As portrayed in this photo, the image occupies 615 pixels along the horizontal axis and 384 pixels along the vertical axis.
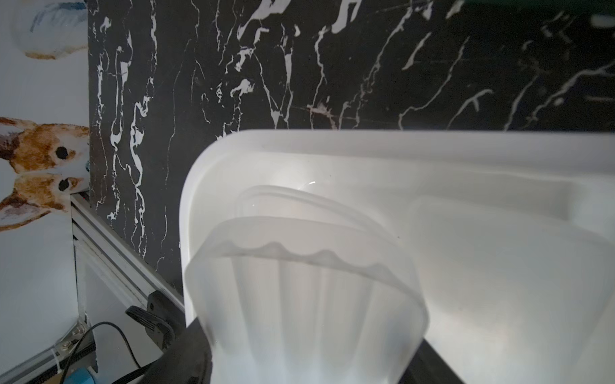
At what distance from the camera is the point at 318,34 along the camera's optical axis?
13.5cm

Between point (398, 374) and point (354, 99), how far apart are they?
4.74 inches

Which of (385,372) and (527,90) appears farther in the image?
(527,90)

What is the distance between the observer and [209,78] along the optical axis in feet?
0.57

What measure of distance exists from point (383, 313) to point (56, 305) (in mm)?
568

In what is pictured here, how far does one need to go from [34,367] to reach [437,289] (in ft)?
2.03

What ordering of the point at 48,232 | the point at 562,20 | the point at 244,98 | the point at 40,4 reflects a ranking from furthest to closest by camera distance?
the point at 48,232, the point at 40,4, the point at 244,98, the point at 562,20

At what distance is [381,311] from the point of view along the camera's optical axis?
6.1cm

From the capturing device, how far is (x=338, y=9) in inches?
5.05

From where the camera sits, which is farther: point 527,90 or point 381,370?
point 527,90

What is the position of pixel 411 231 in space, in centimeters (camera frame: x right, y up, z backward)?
(5.8, -2.1, -12.8)

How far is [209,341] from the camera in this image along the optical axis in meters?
0.06

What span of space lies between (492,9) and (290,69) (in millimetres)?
103

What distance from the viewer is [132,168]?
0.24 m

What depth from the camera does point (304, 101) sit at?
0.480 ft

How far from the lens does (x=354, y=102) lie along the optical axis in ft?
0.44

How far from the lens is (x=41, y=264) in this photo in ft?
1.09

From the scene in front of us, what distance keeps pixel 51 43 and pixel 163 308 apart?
1.009 ft

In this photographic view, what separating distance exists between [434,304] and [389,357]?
83 millimetres

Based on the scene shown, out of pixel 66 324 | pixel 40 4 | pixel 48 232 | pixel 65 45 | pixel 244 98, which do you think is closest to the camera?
pixel 244 98

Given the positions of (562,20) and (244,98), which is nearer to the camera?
(562,20)

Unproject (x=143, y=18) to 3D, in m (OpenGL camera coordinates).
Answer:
(-0.142, 0.141, -0.193)

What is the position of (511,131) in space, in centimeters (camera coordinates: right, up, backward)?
(9.5, 2.6, -10.7)
